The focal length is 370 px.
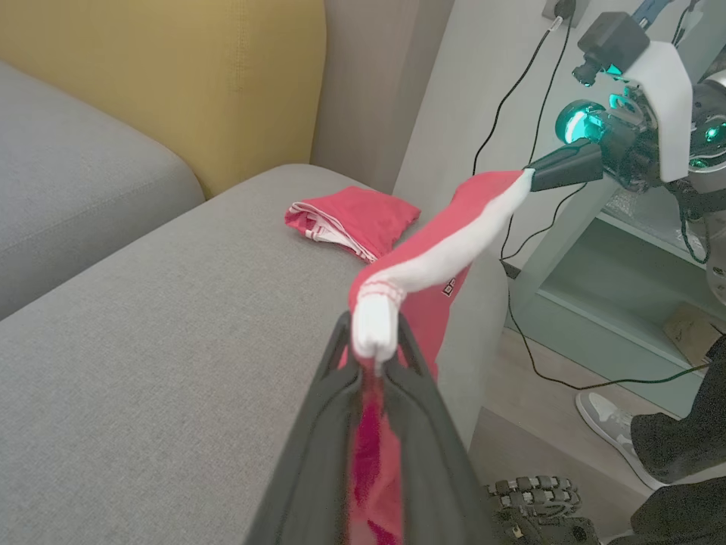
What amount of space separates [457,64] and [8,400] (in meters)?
1.114

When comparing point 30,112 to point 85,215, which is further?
point 30,112

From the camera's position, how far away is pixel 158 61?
73.7cm

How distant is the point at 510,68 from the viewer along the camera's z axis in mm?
946

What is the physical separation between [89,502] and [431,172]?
1118 millimetres

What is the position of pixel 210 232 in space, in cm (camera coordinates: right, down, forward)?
(-22.8, -5.9, 55.9)

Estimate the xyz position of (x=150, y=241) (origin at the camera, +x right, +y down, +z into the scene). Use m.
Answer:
(-0.300, -0.044, 0.523)

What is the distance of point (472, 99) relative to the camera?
1.022m

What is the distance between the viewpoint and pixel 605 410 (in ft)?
3.251

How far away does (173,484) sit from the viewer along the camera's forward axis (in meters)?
0.305

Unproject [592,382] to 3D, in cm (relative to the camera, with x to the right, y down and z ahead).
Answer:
(73.2, 35.1, 113.5)

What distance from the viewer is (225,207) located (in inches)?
24.35

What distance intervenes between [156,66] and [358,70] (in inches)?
16.82

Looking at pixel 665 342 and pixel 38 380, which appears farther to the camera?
pixel 665 342

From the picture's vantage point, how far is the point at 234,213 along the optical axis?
2.004 ft

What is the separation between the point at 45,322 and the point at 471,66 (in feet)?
3.459

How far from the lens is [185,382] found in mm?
371

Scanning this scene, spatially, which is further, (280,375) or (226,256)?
(226,256)

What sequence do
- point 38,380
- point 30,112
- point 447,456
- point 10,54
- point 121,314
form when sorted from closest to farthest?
point 447,456, point 38,380, point 121,314, point 30,112, point 10,54

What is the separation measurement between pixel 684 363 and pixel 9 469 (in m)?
1.463

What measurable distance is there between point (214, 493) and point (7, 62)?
4.268ft

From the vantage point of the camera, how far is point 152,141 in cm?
77.3

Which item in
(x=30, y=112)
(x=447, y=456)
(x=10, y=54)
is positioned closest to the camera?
(x=447, y=456)
